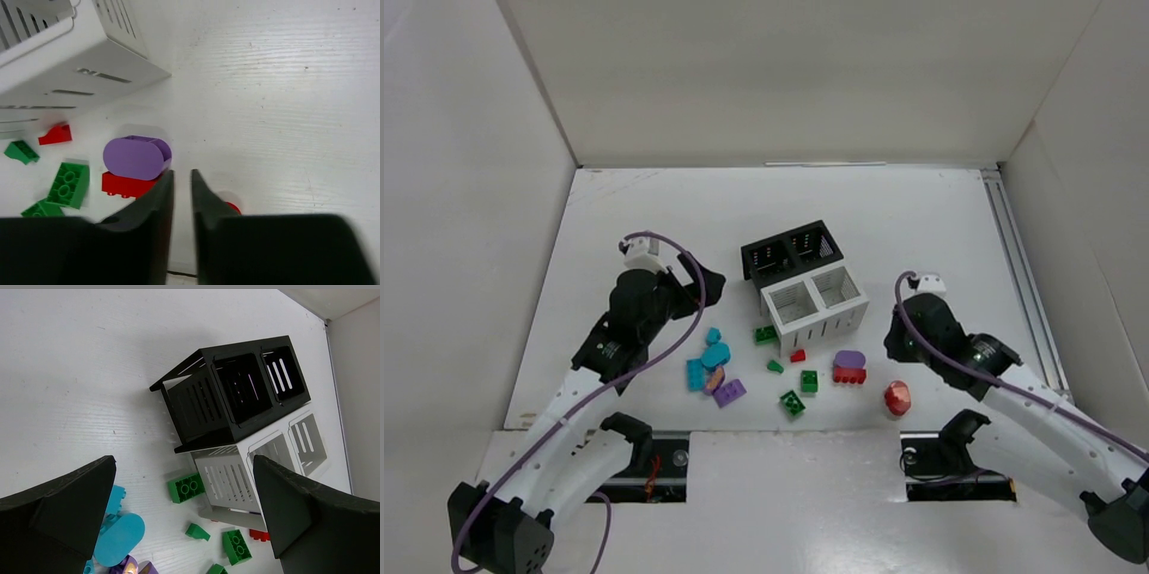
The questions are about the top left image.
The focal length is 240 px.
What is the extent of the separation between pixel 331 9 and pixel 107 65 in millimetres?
201

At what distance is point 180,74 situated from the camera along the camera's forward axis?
241mm

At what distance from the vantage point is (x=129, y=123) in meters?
0.258

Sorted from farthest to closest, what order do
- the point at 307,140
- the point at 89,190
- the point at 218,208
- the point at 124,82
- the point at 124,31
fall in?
1. the point at 89,190
2. the point at 307,140
3. the point at 124,82
4. the point at 124,31
5. the point at 218,208

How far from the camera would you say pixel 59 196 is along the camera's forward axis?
265mm

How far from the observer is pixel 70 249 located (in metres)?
0.032

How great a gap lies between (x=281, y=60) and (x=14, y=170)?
339 millimetres

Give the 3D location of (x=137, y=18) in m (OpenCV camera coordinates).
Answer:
(-0.056, -0.131, 0.241)

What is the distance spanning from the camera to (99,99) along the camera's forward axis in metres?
0.228

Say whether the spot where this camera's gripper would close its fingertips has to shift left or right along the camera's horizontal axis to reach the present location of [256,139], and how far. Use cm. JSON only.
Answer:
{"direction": "right", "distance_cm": 7.0}

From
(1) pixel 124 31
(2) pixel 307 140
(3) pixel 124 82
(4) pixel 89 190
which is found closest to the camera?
(1) pixel 124 31

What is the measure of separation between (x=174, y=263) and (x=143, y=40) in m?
0.250

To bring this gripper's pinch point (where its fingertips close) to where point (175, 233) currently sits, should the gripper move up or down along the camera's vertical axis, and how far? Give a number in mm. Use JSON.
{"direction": "down", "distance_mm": 82}

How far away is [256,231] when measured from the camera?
0.107ft

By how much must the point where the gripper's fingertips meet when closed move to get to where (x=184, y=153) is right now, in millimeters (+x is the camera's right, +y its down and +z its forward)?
(-2, -10, 102)

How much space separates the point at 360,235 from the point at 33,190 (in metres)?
0.375

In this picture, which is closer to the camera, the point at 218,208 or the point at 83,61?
the point at 218,208

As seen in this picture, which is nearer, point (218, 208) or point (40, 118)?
point (218, 208)

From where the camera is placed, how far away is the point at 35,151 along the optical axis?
0.285 metres

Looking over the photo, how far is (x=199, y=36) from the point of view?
9.14 inches

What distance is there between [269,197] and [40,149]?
0.892 feet

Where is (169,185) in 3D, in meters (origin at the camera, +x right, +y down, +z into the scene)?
(-0.011, 0.020, 0.115)

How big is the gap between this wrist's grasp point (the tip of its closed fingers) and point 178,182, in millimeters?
110

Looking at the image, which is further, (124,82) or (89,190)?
(89,190)

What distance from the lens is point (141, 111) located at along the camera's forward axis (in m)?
0.254

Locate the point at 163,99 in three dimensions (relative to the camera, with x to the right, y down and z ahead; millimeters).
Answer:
(-30, -47, 248)

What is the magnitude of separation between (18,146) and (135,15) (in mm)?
204
